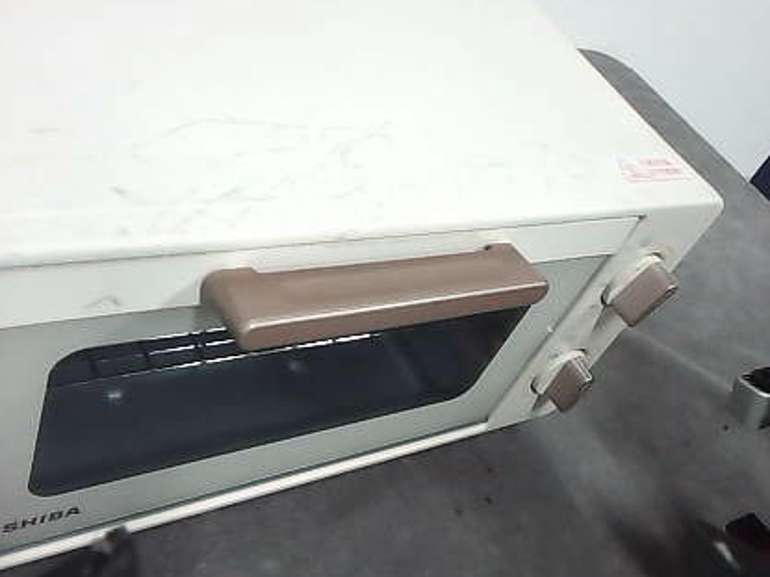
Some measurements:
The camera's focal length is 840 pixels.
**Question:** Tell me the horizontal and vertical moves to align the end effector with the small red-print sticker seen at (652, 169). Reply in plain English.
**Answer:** The lateral and vertical move bringing the gripper in line with the small red-print sticker seen at (652, 169) is 0.112 meters right and 0.010 meters up.

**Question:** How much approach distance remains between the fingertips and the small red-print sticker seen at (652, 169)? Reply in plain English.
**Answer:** Along where the gripper points, the separation between its tips and the small red-print sticker seen at (652, 169) is 0.298 meters.

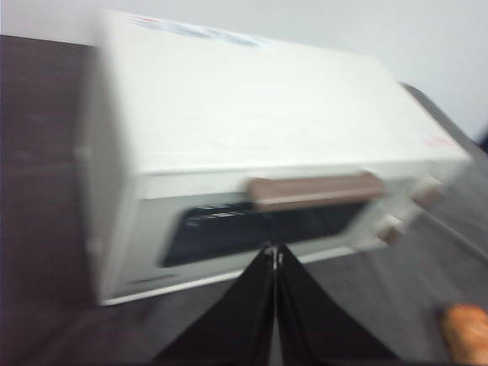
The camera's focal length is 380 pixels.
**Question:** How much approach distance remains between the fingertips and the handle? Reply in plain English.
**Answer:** Along where the gripper points, the separation between its tips and the handle is 0.169 meters.

